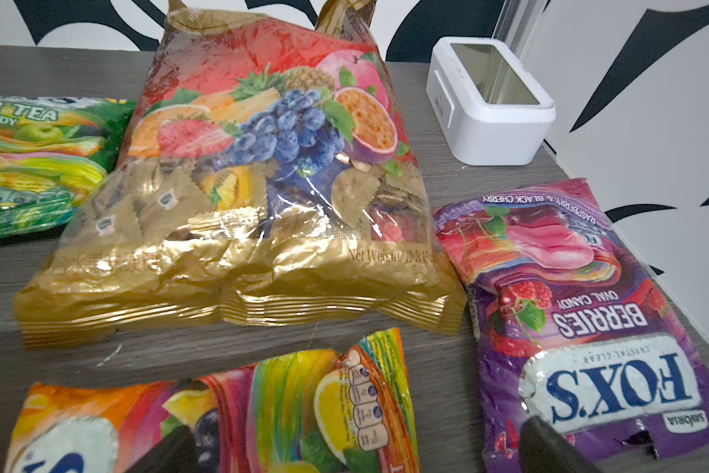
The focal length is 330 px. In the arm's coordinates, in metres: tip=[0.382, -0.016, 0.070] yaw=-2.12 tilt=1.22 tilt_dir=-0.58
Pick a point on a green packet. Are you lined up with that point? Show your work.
Green packet: at (7, 158)
Going straight down, the gripper lands at: (357, 464)
Error right in the image: about -0.201 m
Error up in the image: about 0.130 m
Image right, in the arm's axes = (cos(yaw), sin(yaw)) = (cos(-2.12), sin(-2.12)) = (-0.522, -0.853)
Image up, in the arm's axes = (-sin(yaw), cos(yaw)) = (0.853, -0.522)
Move = error right * image right + error up * image up = -0.201 * (-0.522, -0.853) + 0.130 * (0.853, -0.522) = (0.216, 0.104) m
Goal = tip + move = (0.382, -0.016) + (0.216, 0.104) = (0.598, 0.088) m
Distance to move = sqrt(0.216^2 + 0.104^2) = 0.240 m
Lined up (within 0.02 m)? 0.240 >= 0.02, so no
